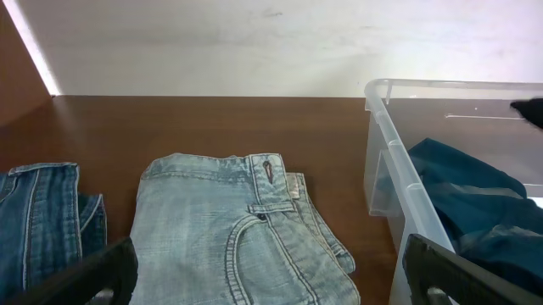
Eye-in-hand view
which way does the container at pixel (456, 113) move in the image to get to the dark garment at pixel (490, 217), up or down?
Down.

In this view, are the fingertips located to the right of the container at pixel (456, 113)? Return a boolean.
False

So in this frame, is the dark garment at pixel (490, 217) off to the right or the left of the gripper?
Right.

Quick check: if the gripper pushes 20 in straight ahead, do the fingertips stop short of the container at pixel (456, 113)? Return a boolean.
False

